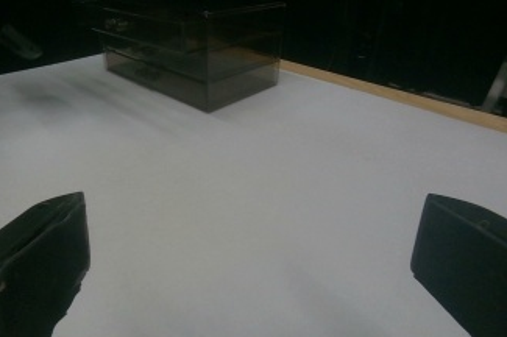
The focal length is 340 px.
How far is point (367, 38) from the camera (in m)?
1.52
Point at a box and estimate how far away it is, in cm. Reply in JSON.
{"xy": [195, 52], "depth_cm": 36.1}
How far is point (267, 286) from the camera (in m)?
0.20
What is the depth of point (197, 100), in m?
0.39
